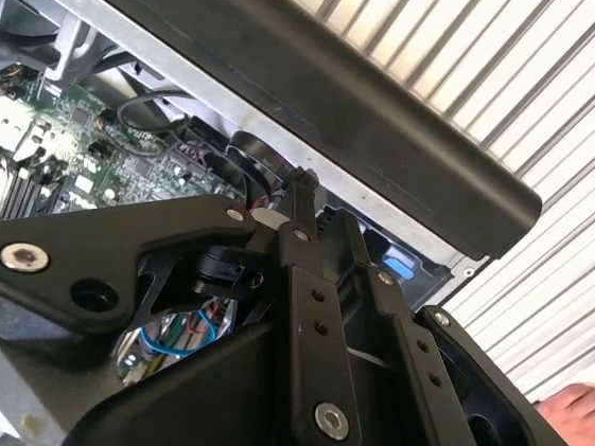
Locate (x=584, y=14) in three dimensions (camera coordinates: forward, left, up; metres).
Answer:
(0.271, -0.187, 0.136)

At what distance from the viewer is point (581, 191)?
32.9 cm

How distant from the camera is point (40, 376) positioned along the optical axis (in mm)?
64

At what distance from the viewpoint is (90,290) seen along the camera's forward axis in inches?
2.83

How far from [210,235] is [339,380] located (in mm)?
47

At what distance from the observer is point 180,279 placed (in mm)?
109

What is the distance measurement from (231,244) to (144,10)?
0.336 ft

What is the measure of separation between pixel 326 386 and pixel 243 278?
0.164 ft

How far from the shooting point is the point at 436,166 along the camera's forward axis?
0.559ft

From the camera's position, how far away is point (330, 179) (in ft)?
0.58

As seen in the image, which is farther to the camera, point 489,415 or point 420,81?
point 420,81

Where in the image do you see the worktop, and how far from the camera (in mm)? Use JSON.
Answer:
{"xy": [562, 108], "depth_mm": 303}

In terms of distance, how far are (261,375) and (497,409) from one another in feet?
0.19

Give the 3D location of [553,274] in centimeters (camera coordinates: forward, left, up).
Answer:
(36.6, -22.7, -4.6)

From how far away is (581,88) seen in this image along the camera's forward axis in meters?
0.29

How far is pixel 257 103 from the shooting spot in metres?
0.17

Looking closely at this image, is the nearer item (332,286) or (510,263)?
(332,286)

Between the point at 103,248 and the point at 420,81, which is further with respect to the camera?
the point at 420,81
